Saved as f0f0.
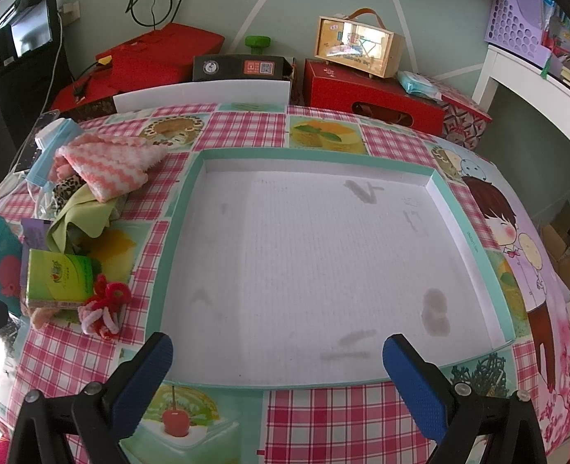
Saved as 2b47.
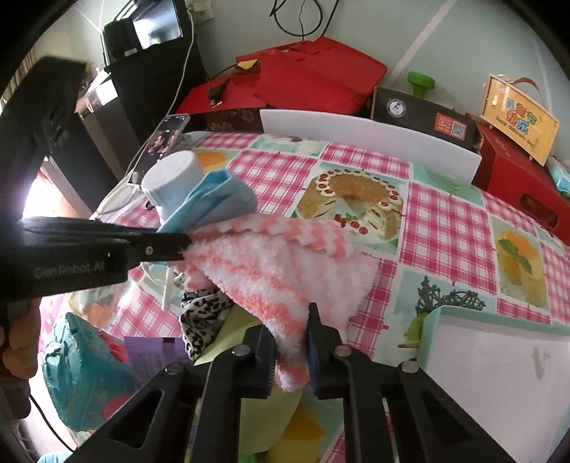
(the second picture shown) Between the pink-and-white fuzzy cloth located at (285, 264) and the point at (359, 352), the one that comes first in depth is the point at (359, 352).
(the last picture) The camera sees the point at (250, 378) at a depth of 3 inches.
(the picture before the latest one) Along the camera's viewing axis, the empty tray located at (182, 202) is 9 inches out.
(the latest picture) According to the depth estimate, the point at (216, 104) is 16 inches from the camera.
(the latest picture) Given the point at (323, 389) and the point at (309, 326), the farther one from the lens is the point at (309, 326).
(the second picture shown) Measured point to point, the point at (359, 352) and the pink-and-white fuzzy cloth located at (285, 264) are 3 inches apart.
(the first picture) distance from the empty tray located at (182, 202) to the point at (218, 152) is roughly 3 inches
